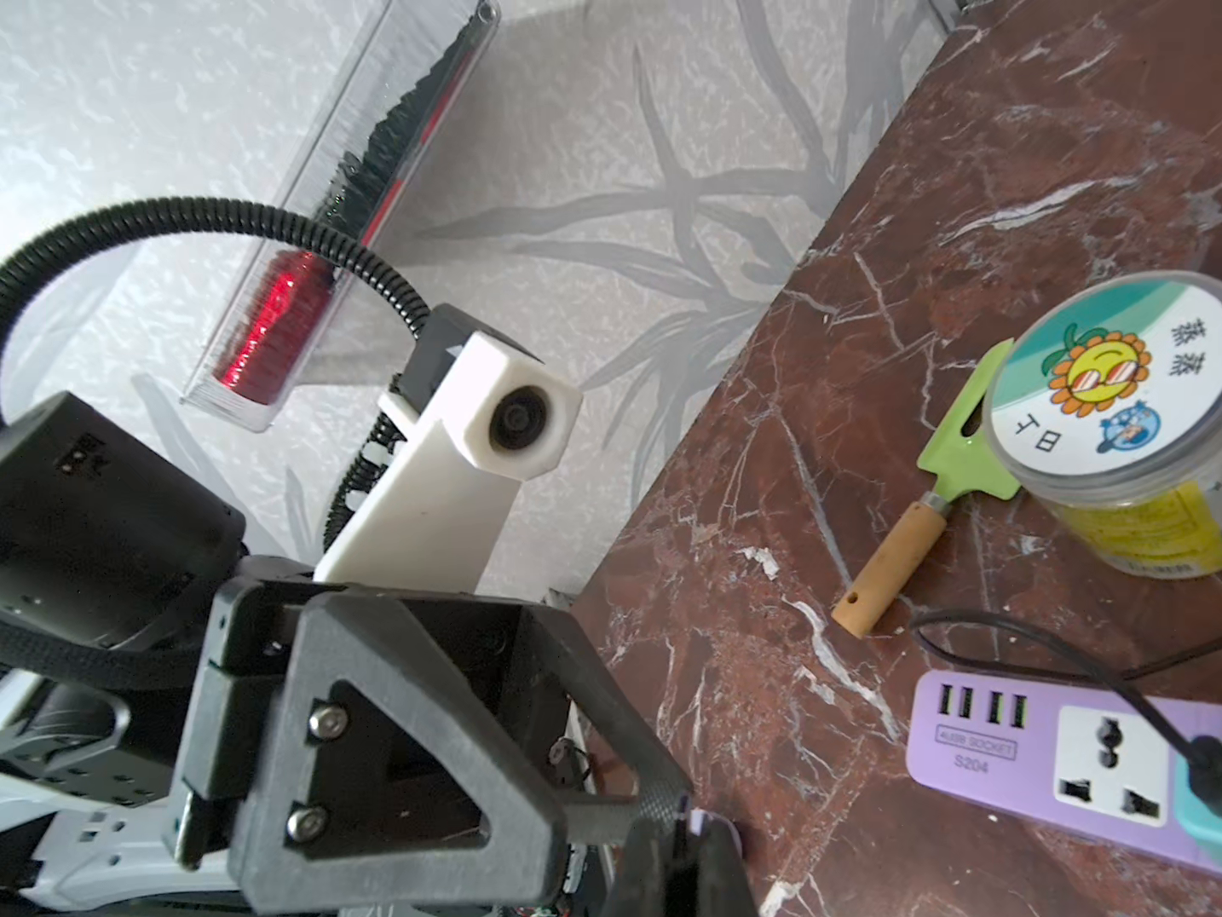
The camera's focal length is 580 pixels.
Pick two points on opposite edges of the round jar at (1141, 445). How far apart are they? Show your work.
Physical size ≈ 11.4 cm
Opposite edges: (1099, 285), (1177, 578)
Apparent size = √((1177 − 1099)² + (578 − 285)²) = 303 px
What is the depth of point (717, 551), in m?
0.494
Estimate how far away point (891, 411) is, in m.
0.403
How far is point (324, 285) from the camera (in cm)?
44.0
